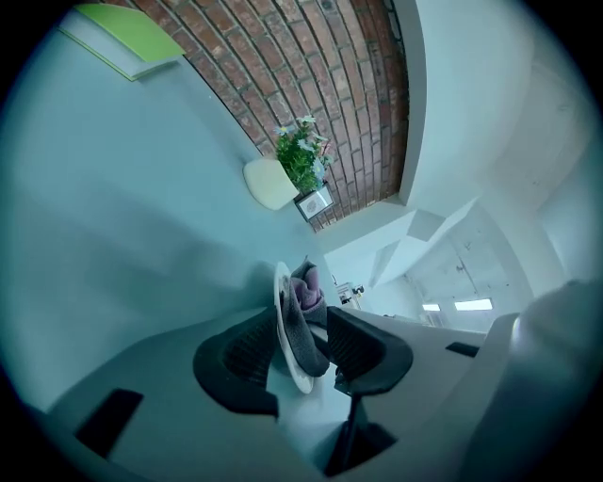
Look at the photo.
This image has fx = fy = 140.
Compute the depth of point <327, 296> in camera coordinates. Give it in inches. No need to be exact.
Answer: Point <327, 296> sits about 19in away.
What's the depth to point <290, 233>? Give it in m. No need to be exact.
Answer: About 0.41m from the camera.
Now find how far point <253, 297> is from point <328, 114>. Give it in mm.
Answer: Approximately 630mm.
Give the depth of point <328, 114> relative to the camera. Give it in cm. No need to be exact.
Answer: About 44cm.
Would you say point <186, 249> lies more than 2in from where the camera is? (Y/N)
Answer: Y
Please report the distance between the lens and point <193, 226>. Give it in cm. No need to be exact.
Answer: Approximately 11cm.
